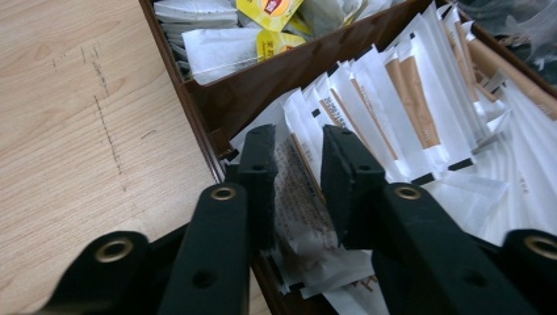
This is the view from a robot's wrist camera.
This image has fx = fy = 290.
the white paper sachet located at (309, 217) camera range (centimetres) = 10.6
